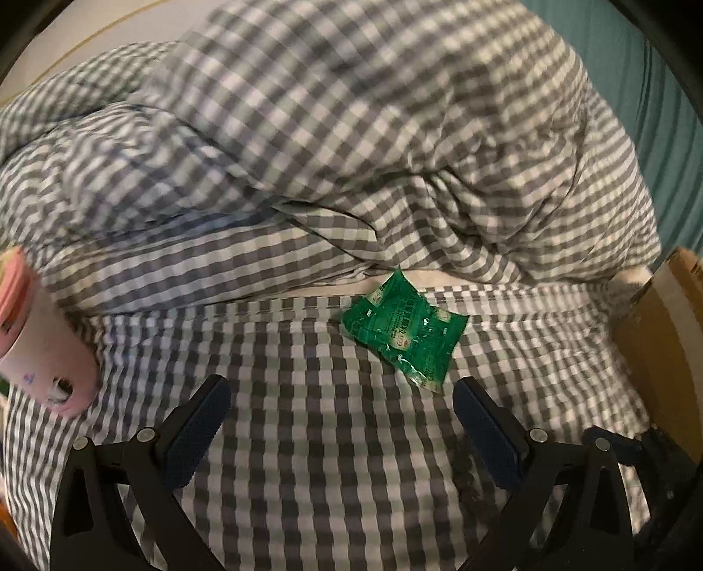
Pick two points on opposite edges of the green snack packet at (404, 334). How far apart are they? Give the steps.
True size ~ 5.2 cm
Edge pixels: (387, 360), (427, 301)
Size in pixels = sqrt((427 - 387)**2 + (360 - 301)**2) = 71 px
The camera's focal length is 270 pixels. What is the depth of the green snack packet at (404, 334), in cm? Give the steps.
Depth = focal length * true size / size in pixels = 270 * 5.2 / 71 = 19.8 cm
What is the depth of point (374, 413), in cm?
16.5
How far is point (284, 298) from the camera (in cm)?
21.7
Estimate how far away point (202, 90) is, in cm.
10.2
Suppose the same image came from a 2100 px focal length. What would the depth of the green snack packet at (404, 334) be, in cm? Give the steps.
Depth = focal length * true size / size in pixels = 2100 * 5.2 / 71 = 153.8 cm
